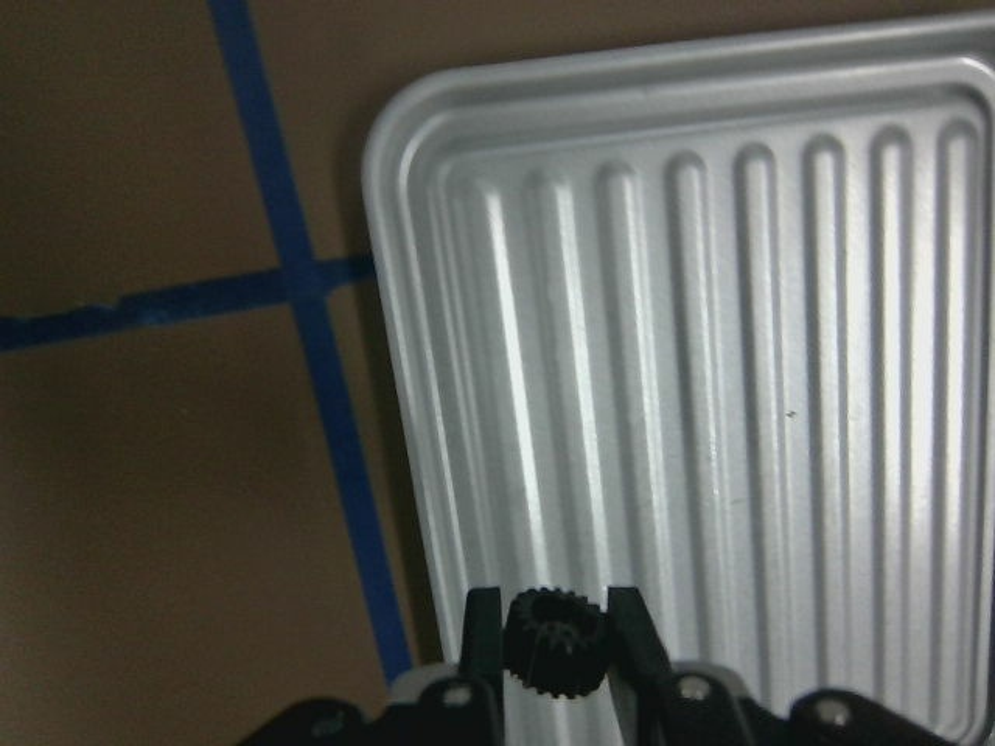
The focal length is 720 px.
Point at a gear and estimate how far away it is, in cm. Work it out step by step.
Pixel: (554, 630)
Endpoints: (503, 636), (608, 648)
Apparent span = √((608 - 503)² + (648 - 636)²) = 106 px
Actual span ≈ 2.0 cm
Distance from the camera = focal length · actual span / apparent span = 720 · 2.0 / 106 = 13.6 cm
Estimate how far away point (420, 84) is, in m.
0.20
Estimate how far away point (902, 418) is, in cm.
23.4
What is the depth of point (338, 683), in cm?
24.1
